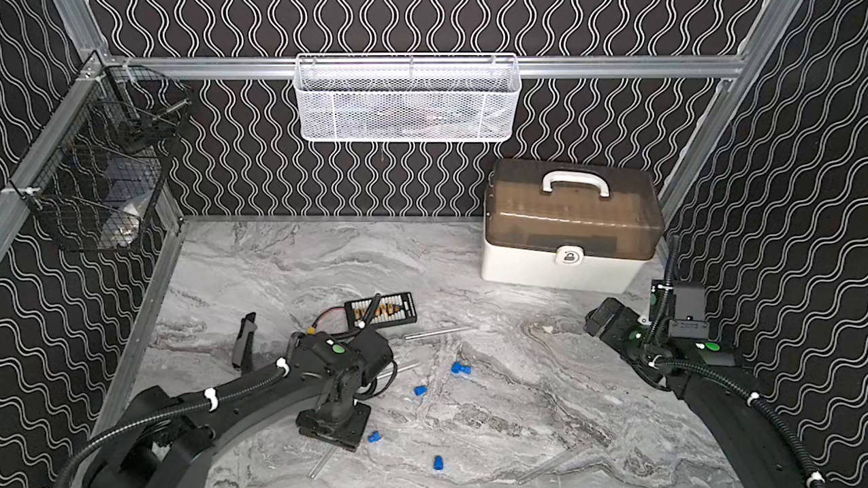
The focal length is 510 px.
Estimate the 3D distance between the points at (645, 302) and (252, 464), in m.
0.856
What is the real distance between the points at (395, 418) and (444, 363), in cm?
15.1
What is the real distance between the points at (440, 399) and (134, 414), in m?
0.591
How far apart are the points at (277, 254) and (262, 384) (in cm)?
66.2
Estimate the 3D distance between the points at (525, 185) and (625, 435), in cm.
49.3
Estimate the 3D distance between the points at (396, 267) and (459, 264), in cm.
14.5
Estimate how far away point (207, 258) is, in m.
1.160
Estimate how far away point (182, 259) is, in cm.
115.6
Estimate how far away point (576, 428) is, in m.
0.909
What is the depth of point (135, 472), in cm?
46.4
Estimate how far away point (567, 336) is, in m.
1.031
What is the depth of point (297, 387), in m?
0.557
